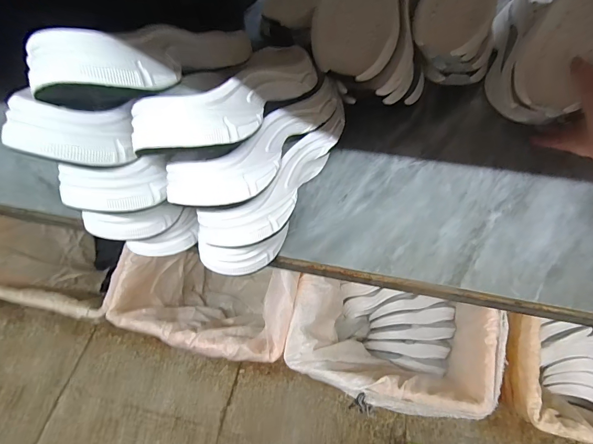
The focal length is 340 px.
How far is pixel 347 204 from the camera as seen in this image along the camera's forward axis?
463 mm

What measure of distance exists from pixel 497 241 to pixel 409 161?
164 millimetres

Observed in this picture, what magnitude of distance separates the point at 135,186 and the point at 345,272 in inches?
9.82

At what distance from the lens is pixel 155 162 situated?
350mm

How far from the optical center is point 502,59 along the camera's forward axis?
51.3 cm

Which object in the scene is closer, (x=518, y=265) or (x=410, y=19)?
(x=518, y=265)

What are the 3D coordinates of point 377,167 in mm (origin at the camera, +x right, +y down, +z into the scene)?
(119, -79, 487)

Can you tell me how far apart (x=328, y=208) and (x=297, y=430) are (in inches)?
40.13

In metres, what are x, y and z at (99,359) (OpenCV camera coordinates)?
(-0.765, 0.540, 1.432)

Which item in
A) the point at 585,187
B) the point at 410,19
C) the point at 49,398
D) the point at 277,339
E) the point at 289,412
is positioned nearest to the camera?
the point at 585,187

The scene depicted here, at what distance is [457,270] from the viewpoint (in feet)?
1.29

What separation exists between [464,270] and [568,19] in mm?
364

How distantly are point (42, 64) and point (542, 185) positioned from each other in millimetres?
551

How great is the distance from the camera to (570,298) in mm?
363

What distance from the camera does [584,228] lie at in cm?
39.5

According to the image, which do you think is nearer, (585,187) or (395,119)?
(585,187)

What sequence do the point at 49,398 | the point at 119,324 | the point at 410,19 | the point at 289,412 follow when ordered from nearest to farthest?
the point at 410,19
the point at 119,324
the point at 289,412
the point at 49,398

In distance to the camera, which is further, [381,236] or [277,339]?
[277,339]

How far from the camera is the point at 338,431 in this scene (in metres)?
1.15

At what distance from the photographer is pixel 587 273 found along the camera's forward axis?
1.218ft

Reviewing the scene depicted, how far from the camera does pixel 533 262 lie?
388mm

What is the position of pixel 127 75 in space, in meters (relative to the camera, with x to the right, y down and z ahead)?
(-0.129, -0.114, 0.280)

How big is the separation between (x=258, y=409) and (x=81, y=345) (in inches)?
31.30
